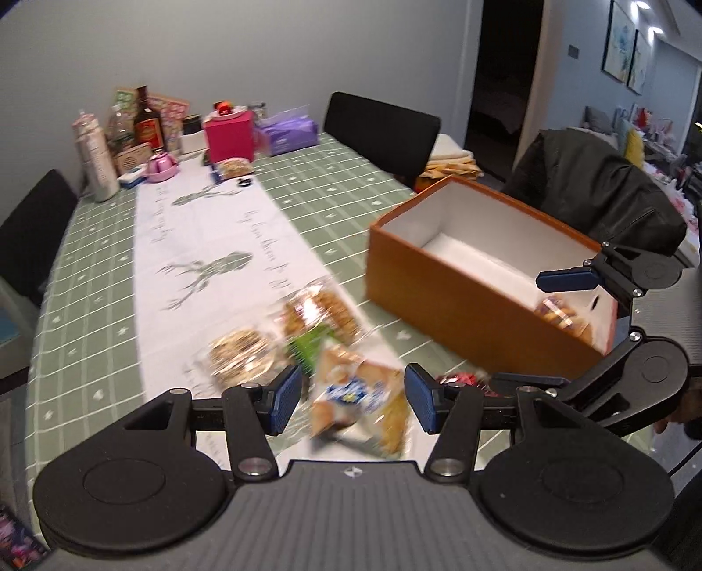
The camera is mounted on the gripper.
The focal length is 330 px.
Question: Please tell me the depth of the spot at pixel column 244, row 34 as seen from the camera.
Answer: About 29.4 in.

Question: Depth estimate for the spot at pixel column 492, row 295, please.
Answer: About 11.8 in.

Question: Would you say the spot at pixel column 501, row 99 is behind the spot at pixel column 118, row 172, depth-wise, from the camera's view? Reply YES or NO.
Answer: YES

Question: What's the depth of the spot at pixel column 491, row 141 in this frame?
Answer: Looks like 116.5 in.

Question: How far are the spot at pixel column 491, row 141 and the spot at pixel column 118, row 172 from each other?
Answer: 131.3 in

Question: Find the depth of the spot at pixel column 570, row 199.
Answer: About 25.2 in from the camera.

Question: what is distance of the spot at pixel column 390, row 437 to the camera
Answer: Depth: 11.3 in.

